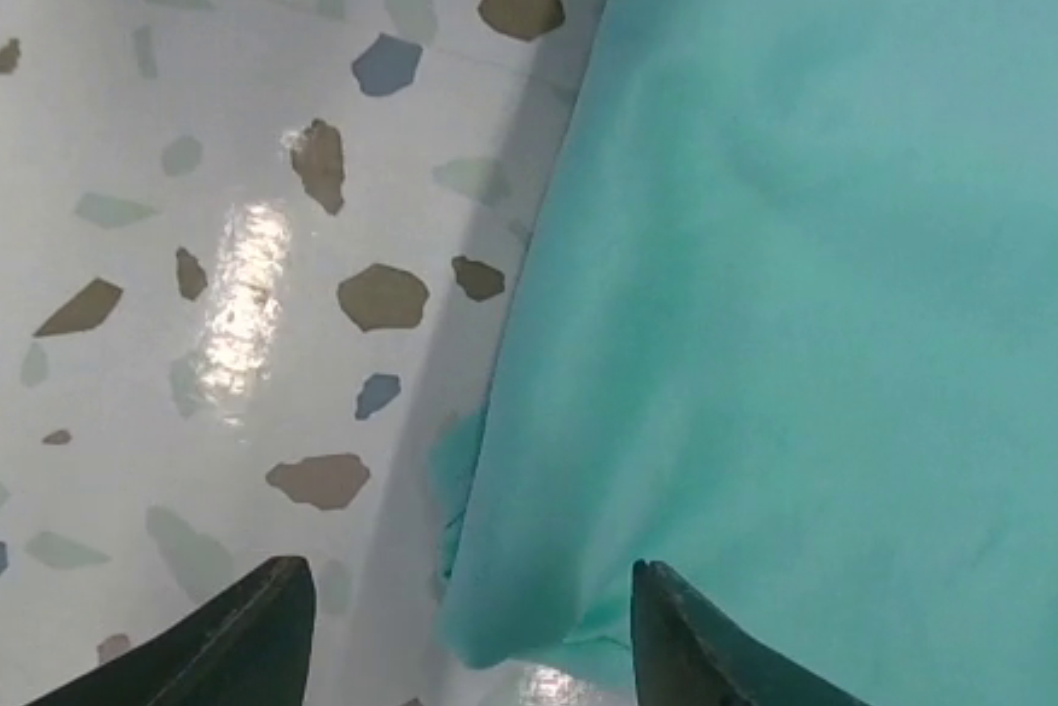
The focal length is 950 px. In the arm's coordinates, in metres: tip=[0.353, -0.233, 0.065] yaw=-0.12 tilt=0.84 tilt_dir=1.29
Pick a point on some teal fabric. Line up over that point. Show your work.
Teal fabric: pixel (894, 330)
Going straight down, the gripper lands at: (433, 531)
Offset right in the picture ≈ 0.103 m
Offset up in the picture ≈ 0.044 m
Picture right, in the arm's axes = (cos(yaw), sin(yaw)) = (cos(-0.12), sin(-0.12)) = (0.993, -0.120)
Picture up, in the arm's axes = (-sin(yaw), cos(yaw)) = (0.120, 0.993)
Move = offset right · picture right + offset up · picture up = 0.103 · (0.993, -0.120) + 0.044 · (0.120, 0.993) = (0.108, 0.031) m
Goal = tip + move = (0.353, -0.233) + (0.108, 0.031) = (0.461, -0.202) m
Distance to move = √(0.108² + 0.031²) = 0.112 m
Already lined up (within 0.02 m)? 0.112 ≥ 0.02, so no
